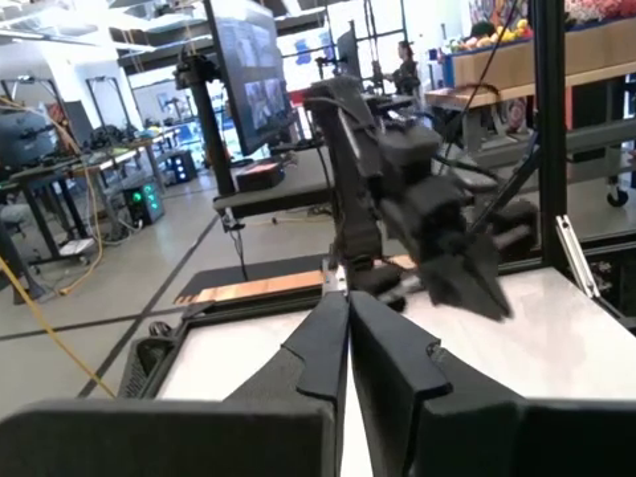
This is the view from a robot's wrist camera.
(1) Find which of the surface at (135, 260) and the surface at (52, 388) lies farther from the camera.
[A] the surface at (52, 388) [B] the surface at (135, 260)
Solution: B
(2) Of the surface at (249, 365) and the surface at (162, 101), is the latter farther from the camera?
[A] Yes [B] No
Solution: A
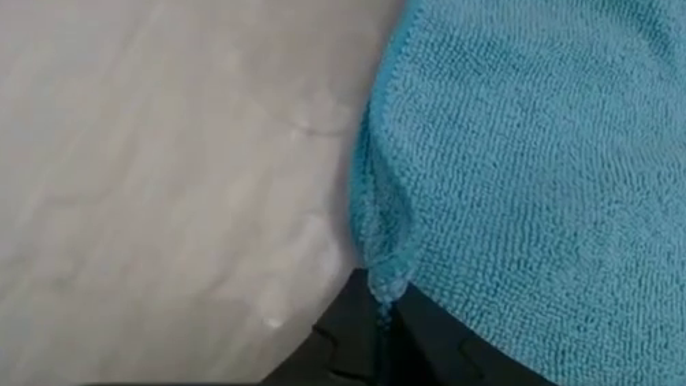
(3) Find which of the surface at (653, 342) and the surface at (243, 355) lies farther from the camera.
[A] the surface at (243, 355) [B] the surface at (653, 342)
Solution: B
